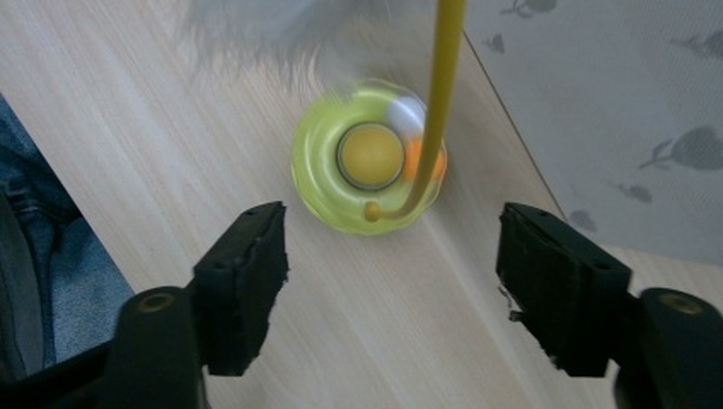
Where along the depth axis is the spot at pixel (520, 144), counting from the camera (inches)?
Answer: I'd say 10.3 in.
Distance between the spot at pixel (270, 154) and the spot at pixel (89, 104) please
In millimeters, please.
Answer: Estimated: 118 mm.
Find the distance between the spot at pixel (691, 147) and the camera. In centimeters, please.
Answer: Estimated at 15.2 cm.
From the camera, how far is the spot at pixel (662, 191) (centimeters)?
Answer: 17.7 cm from the camera.
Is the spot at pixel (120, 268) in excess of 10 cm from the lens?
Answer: Yes
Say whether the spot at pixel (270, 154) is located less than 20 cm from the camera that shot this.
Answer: No
